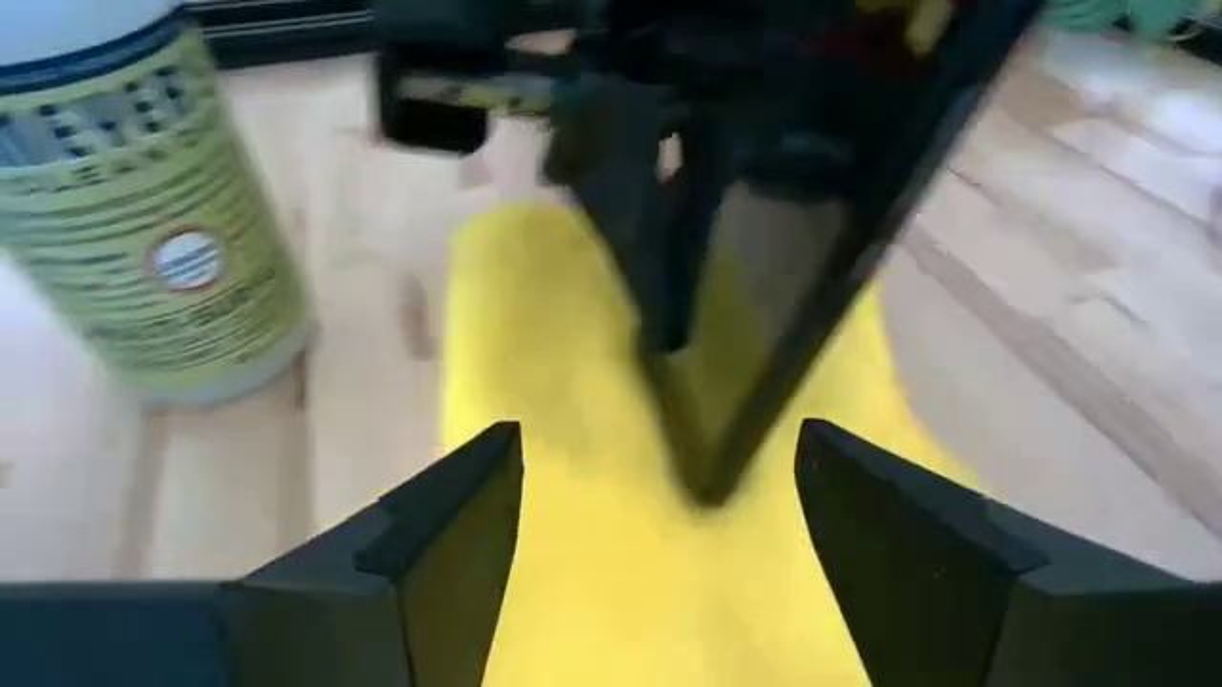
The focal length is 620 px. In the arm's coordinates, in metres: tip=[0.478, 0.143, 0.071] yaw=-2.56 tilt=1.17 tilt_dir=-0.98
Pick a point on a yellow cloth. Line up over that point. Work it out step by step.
Yellow cloth: pixel (669, 594)
Going straight down, the gripper lands at: (651, 630)
Offset right in the picture ~ 0.005 m
Offset up in the picture ~ 0.010 m
Picture right, in the arm's axes = (cos(yaw), sin(yaw)) = (cos(-2.56), sin(-2.56)) = (-0.836, -0.549)
Picture up, in the arm's axes = (-sin(yaw), cos(yaw)) = (0.549, -0.836)
Move = offset right * picture right + offset up * picture up = 0.005 * (-0.836, -0.549) + 0.010 * (0.549, -0.836) = (0.001, -0.011) m
Goal = tip + move = (0.478, 0.143) + (0.001, -0.011) = (0.479, 0.132) m
Length of the move = sqrt(0.001**2 + (-0.011)**2) = 0.011 m
Already lined up (within 0.02 m)? 0.011 < 0.02, so yes
